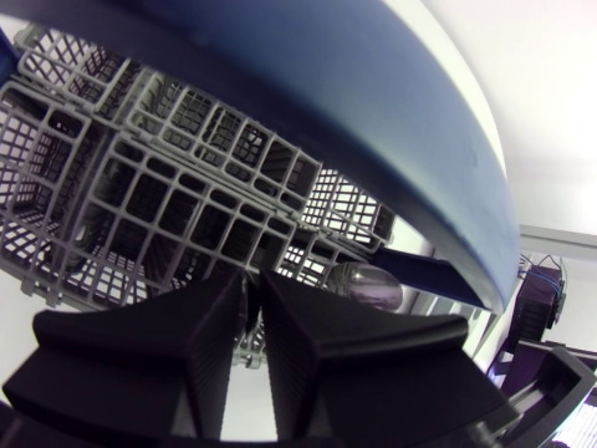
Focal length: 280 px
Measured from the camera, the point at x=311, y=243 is 5.4 in away.
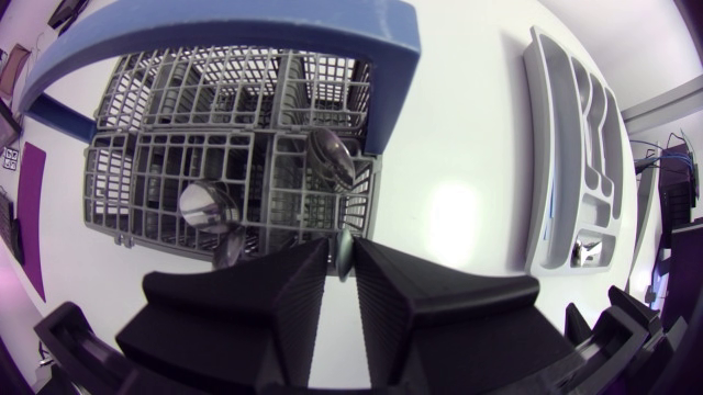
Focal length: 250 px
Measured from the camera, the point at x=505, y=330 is 1.4 in away.
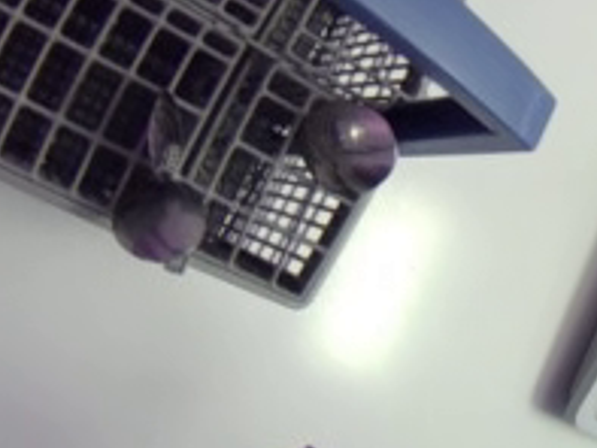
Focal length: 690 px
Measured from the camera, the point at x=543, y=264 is 17.3 in away.
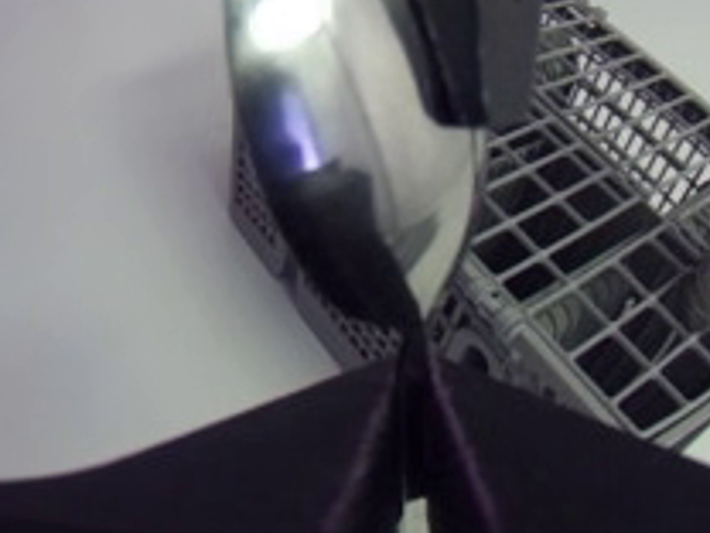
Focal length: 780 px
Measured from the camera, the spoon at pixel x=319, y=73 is 2.2 in away.
